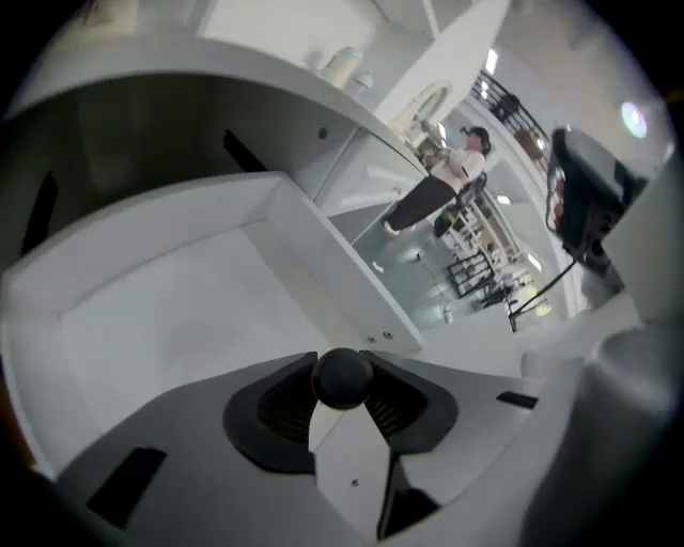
the surface at column 409, row 270 camera distance = 2071 mm
sensor-to-surface at column 378, row 151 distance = 181 mm
which nearer the surface at column 355, row 138 or the surface at column 386, row 169 = The surface at column 355, row 138
closer one (the surface at column 207, row 222, the surface at column 374, row 353) = The surface at column 374, row 353
distance from camera to the surface at column 277, row 292 = 190 mm
